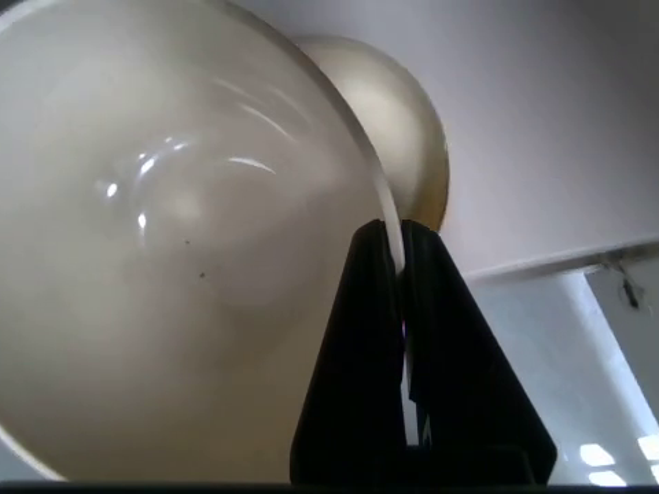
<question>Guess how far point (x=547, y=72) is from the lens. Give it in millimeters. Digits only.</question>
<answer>249</answer>
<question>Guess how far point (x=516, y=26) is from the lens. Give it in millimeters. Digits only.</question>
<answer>256</answer>
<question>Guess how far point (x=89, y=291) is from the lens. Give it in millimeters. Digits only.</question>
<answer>192</answer>
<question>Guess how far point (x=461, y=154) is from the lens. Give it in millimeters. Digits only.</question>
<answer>262</answer>
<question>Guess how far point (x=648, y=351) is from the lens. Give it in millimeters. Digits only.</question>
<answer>376</answer>
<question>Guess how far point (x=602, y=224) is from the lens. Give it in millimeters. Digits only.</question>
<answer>235</answer>
